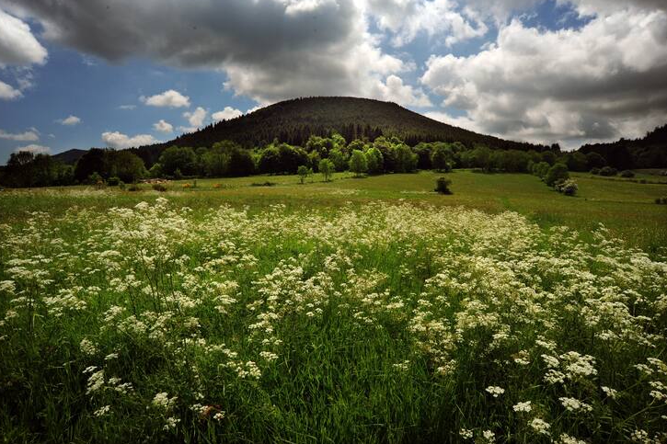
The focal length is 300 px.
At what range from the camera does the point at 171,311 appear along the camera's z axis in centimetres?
456

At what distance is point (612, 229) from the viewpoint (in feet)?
59.0

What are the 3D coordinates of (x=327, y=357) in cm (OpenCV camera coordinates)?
(-8, 200, 439)

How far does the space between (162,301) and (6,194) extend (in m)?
35.7

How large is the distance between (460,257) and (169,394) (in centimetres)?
728

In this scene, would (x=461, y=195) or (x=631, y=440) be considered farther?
(x=461, y=195)

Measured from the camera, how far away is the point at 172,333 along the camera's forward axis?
4112mm

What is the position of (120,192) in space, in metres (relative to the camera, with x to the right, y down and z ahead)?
(-24.73, -3.39, 34.42)

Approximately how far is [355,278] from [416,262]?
3.09 meters

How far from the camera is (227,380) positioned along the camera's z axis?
12.3 feet

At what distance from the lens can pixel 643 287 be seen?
6.43 metres

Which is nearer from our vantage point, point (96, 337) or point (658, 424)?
point (658, 424)

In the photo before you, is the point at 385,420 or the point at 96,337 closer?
the point at 385,420

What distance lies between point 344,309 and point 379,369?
1.69 m

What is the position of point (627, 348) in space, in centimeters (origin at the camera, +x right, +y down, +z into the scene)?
(423, 183, 425)

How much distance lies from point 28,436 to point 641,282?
9.91m

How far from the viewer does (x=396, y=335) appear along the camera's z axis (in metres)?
5.05

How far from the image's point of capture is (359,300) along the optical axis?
19.3 ft

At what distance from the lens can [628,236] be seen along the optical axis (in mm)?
15230

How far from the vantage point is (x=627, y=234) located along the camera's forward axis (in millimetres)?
15854

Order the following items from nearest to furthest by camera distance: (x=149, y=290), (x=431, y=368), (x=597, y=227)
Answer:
(x=431, y=368)
(x=149, y=290)
(x=597, y=227)

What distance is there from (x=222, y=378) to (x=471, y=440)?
2.93 m

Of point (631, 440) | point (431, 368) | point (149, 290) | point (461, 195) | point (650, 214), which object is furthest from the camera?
point (461, 195)
